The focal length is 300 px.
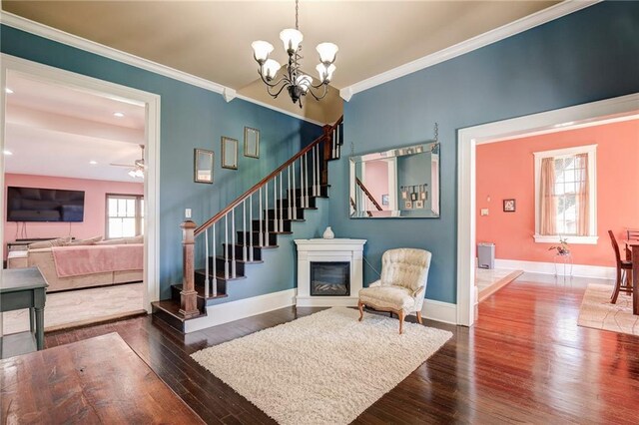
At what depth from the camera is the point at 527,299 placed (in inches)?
177

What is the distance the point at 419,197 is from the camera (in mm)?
3846

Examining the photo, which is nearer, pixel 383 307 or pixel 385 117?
pixel 383 307

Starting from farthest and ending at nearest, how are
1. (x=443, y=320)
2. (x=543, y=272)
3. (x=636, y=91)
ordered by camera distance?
1. (x=543, y=272)
2. (x=443, y=320)
3. (x=636, y=91)

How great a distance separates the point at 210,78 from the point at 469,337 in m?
4.70

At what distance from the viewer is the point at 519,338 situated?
10.0ft

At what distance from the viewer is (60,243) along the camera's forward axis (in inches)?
228

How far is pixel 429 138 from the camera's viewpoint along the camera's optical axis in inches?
149

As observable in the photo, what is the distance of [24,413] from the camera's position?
82 centimetres

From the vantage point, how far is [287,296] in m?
4.27

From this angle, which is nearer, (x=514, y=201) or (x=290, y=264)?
(x=290, y=264)

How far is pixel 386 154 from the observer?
13.5ft

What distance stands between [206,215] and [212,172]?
0.68 m

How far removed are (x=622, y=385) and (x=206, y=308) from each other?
3758 mm

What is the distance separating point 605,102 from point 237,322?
4330 millimetres

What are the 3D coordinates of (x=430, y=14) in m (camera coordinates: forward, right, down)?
(2.92, 1.10, -1.95)

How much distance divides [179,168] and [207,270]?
1613 millimetres

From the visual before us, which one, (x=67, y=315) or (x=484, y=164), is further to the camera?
(x=484, y=164)

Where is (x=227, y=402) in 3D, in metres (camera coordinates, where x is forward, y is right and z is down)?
(2.03, -0.63, 1.31)

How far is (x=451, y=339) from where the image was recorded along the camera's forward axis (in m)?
3.06

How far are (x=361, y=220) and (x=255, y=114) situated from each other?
2.61m

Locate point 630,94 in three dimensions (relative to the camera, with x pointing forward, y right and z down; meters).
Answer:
(2.54, 2.67, -1.02)

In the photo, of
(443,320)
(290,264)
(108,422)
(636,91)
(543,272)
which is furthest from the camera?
(543,272)
